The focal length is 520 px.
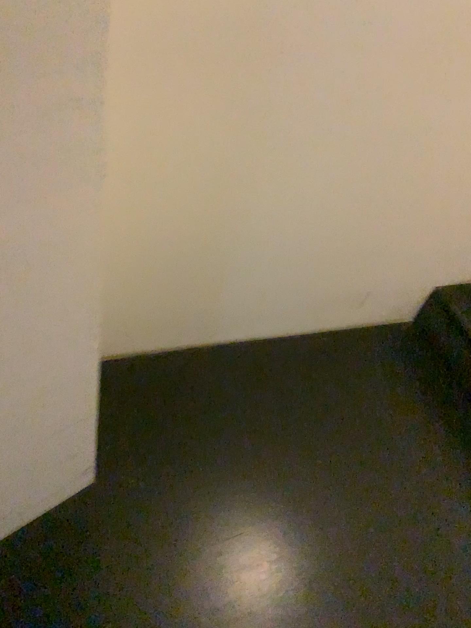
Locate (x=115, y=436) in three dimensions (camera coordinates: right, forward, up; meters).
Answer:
(-0.32, 1.38, -0.34)

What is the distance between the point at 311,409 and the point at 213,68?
1.00 metres

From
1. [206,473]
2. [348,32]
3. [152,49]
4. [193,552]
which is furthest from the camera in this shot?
[206,473]

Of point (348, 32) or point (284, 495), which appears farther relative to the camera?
point (284, 495)

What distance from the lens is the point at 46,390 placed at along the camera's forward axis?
893mm

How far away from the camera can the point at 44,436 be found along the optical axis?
994 mm

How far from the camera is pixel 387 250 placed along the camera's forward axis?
61.6 inches

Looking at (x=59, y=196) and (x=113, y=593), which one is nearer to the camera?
(x=59, y=196)

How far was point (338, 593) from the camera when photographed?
123 centimetres

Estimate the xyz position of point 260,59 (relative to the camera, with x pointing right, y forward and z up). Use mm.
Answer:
(49, 1000, 478)

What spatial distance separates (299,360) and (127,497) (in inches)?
27.5

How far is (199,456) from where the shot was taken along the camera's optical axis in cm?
139

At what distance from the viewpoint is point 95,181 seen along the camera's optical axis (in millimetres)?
664

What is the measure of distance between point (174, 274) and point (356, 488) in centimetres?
76

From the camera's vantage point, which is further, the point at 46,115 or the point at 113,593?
the point at 113,593

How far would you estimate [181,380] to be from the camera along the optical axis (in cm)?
155

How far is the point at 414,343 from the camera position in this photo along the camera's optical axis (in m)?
1.86

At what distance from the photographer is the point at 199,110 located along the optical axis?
1.05 m

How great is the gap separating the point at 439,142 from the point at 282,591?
1147 millimetres

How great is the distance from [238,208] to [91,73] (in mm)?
668

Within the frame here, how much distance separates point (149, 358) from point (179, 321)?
0.15 m

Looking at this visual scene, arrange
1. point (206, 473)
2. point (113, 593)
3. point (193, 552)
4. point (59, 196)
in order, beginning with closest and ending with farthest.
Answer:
1. point (59, 196)
2. point (113, 593)
3. point (193, 552)
4. point (206, 473)

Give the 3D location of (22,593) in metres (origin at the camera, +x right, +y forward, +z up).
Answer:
(-0.45, 1.11, -0.61)
